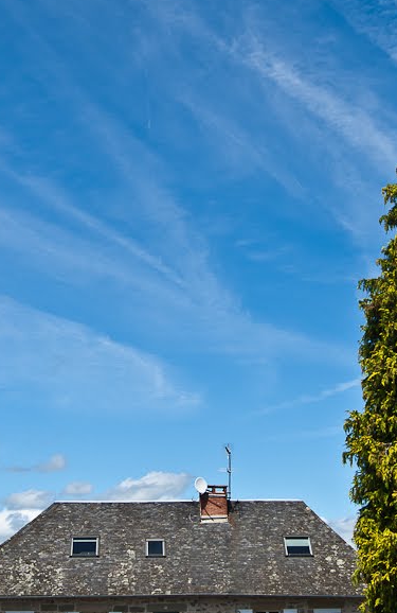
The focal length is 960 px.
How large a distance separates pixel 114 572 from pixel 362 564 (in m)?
12.7

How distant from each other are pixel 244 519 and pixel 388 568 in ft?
48.9

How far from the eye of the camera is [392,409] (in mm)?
20737

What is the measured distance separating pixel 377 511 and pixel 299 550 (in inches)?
495

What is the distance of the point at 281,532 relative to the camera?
33.4 m

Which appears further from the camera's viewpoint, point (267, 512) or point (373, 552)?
point (267, 512)

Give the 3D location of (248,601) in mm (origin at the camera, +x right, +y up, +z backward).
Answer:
(1568, -9273, -30402)

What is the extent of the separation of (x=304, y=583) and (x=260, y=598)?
158 cm

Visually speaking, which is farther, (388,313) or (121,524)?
(121,524)

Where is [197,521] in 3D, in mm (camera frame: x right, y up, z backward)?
(-34, -7504, -33825)

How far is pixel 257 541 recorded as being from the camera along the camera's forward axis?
32894mm

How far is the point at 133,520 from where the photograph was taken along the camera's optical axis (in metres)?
33.9

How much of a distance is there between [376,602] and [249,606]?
11.0 m

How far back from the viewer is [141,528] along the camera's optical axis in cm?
3339

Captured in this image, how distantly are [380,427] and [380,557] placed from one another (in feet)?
8.79

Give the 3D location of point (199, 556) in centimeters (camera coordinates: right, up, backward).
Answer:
(4, -825, -3199)

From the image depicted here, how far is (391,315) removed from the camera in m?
21.3

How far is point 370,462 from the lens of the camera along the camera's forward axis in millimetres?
20462

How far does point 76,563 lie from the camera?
31.4 metres

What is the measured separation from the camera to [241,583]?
30.7 m

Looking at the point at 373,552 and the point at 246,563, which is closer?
the point at 373,552
